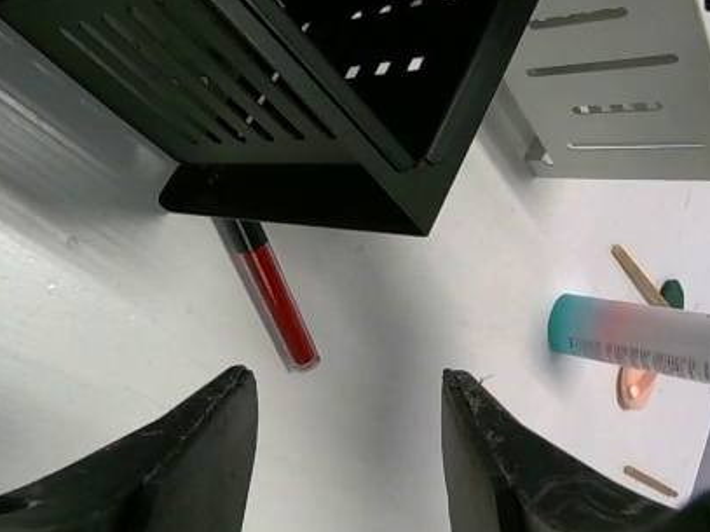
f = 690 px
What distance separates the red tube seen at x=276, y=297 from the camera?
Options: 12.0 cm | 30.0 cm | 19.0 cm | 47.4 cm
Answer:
30.0 cm
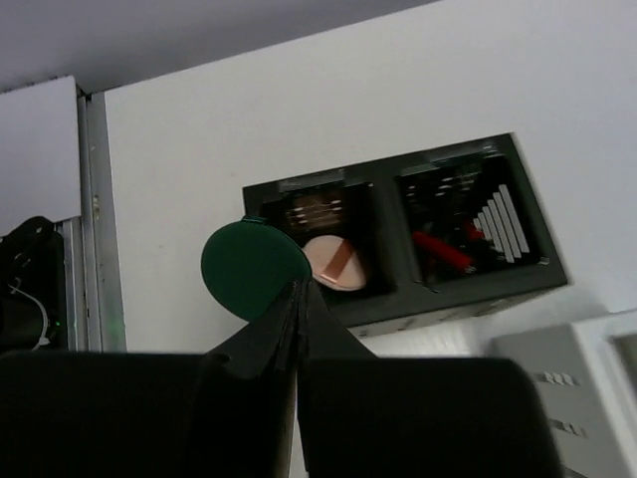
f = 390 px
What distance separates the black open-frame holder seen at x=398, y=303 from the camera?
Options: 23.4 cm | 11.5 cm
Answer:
23.4 cm
